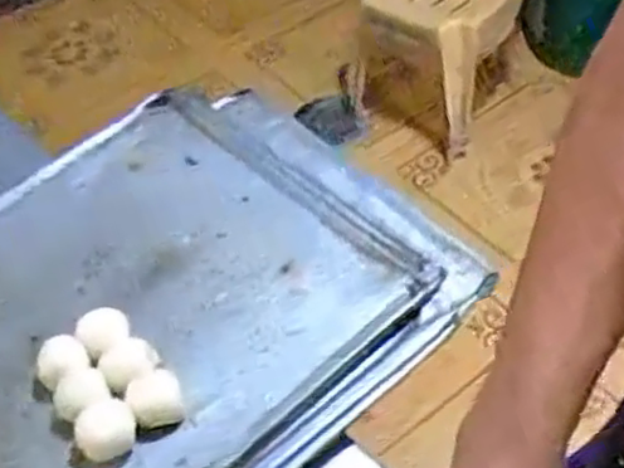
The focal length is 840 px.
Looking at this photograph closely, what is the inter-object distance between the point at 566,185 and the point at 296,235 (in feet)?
0.876

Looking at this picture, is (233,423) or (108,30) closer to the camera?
(233,423)

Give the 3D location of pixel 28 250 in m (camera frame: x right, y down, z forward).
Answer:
(-0.225, 0.013, 0.667)

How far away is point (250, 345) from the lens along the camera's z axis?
0.599 metres

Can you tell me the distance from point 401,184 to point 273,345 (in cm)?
127.4

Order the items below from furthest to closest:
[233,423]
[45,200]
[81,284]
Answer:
[45,200] → [81,284] → [233,423]

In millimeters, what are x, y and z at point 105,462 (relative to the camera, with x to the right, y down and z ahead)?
(-136, 150, 551)

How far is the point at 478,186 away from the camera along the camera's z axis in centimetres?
177.8

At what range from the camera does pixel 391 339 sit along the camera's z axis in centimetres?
59.5

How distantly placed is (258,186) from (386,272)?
141 mm

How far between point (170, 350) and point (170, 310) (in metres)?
0.037

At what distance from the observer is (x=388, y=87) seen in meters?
1.812

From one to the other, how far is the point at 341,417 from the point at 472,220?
125.8 cm

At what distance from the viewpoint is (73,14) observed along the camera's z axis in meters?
1.851

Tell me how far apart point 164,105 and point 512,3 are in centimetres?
110.1

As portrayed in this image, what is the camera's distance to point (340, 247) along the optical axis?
642 millimetres

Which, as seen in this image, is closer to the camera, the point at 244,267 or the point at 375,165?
the point at 244,267

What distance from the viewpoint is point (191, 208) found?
68.6 centimetres

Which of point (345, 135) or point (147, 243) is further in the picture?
point (345, 135)

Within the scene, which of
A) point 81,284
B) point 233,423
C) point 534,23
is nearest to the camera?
point 233,423

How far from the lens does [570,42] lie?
1.798m

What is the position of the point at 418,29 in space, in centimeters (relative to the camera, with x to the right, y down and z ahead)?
(21.9, -42.1, 172.3)

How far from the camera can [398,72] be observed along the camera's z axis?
1798 millimetres
